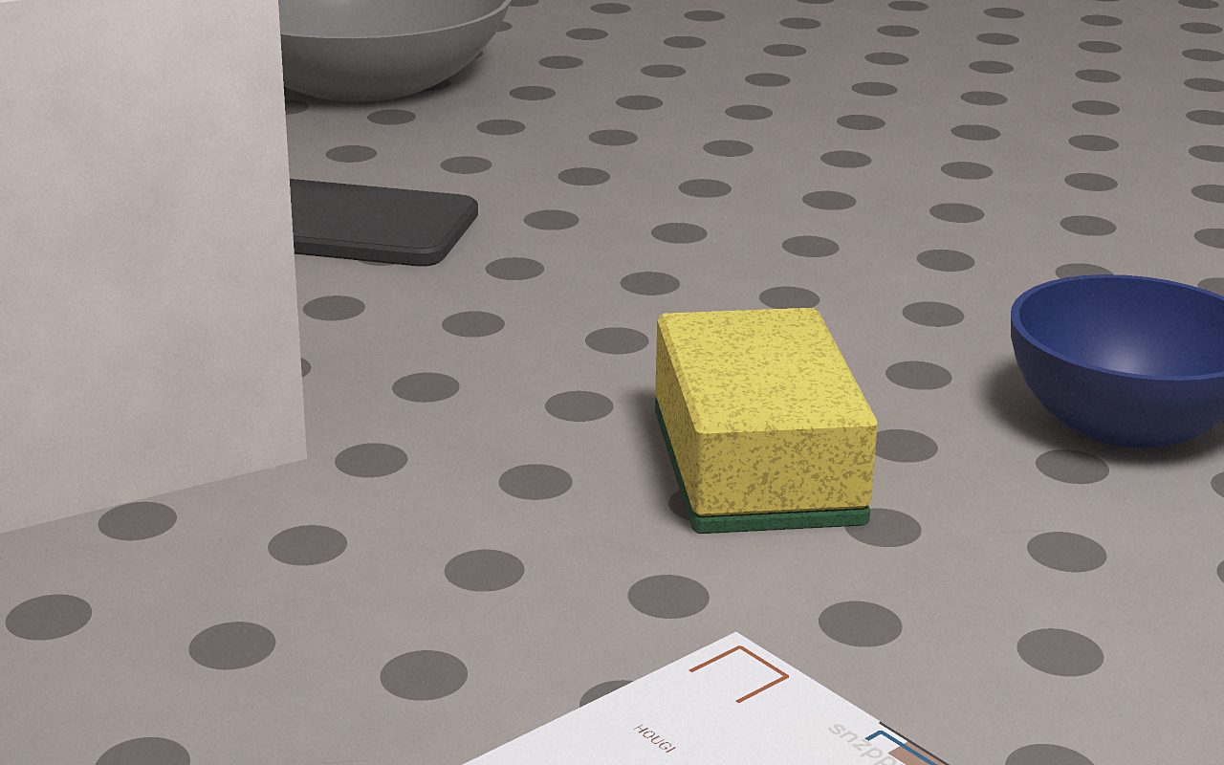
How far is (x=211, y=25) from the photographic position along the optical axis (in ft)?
1.941

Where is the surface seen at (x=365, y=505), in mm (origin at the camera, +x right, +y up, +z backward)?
(-81, -41, -642)

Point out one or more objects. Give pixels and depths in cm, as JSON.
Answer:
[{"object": "sponge", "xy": [763, 421], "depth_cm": 61.5}]

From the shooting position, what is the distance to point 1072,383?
2.165 feet

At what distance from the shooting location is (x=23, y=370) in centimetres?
60.4

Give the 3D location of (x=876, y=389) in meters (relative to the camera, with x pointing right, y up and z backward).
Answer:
(0.098, -0.003, -0.724)

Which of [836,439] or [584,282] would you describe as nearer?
[836,439]

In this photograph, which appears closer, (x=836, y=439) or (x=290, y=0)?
(x=836, y=439)

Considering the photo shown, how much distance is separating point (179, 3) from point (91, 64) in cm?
3.2

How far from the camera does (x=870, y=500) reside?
630mm

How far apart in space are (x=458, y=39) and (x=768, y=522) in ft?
1.452

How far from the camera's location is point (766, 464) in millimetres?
618

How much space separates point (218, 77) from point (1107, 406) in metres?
0.312

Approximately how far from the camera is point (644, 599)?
1.944 feet

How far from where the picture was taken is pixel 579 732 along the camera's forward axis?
448 mm

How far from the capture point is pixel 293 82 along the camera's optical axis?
3.283 feet

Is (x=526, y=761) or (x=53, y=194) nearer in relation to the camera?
(x=526, y=761)

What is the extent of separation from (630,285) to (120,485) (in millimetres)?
252
